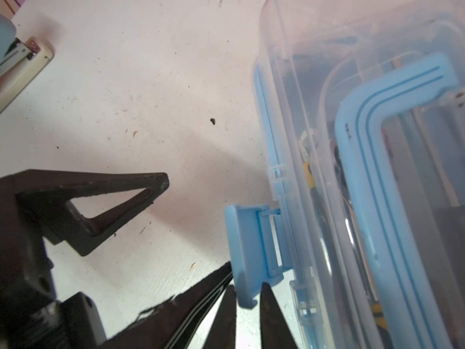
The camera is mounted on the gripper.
The latch near column 249, row 237 within 6 centimeters of the fingers' ends? Return JSON.
=> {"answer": true}
